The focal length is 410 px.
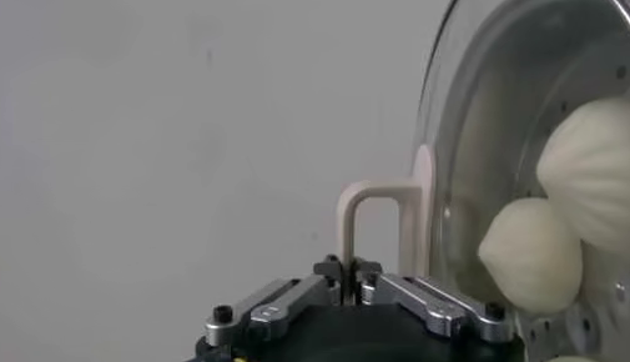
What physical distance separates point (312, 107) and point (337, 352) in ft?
1.33

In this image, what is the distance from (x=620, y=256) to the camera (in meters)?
0.23

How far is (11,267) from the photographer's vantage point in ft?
1.74

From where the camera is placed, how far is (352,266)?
0.779 ft

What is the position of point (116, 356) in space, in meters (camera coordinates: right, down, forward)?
(-0.253, 0.223, 0.529)

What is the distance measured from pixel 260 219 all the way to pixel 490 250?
307 mm

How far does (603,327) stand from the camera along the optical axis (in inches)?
9.56

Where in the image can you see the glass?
[483, 86]

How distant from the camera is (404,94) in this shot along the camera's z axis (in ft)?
1.68

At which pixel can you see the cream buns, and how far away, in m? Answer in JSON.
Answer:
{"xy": [620, 172], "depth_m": 0.179}

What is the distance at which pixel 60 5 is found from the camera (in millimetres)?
514

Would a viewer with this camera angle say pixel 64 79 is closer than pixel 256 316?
No

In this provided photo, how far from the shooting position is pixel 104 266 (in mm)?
526

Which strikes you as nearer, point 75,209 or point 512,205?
point 512,205

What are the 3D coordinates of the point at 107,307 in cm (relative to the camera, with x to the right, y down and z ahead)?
(-26.3, 16.1, 52.7)

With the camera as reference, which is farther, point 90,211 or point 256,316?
point 90,211

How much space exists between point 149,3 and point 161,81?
9.9 cm

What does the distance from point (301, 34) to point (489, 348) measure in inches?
17.52

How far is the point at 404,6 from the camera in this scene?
505 millimetres
